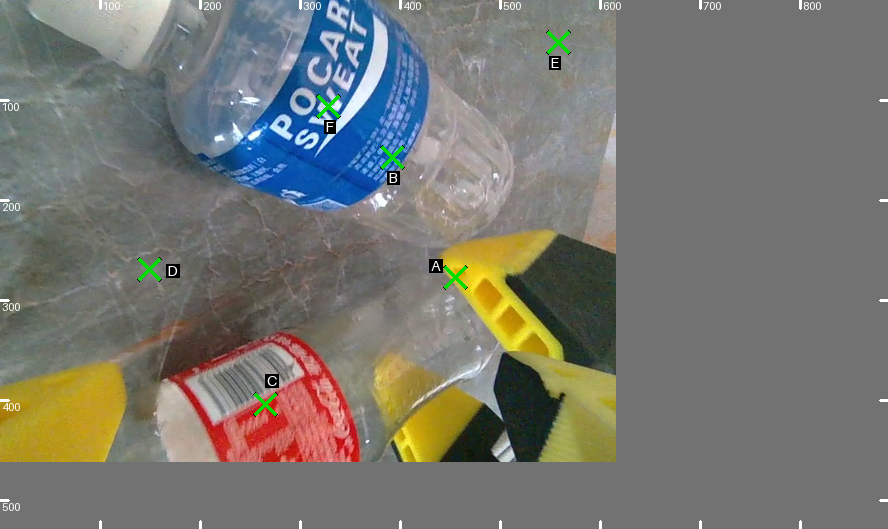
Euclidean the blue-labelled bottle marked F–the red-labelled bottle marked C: 8.4 centimetres
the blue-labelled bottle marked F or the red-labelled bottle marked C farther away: the red-labelled bottle
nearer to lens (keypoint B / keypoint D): keypoint B
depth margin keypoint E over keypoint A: 15.7 centimetres
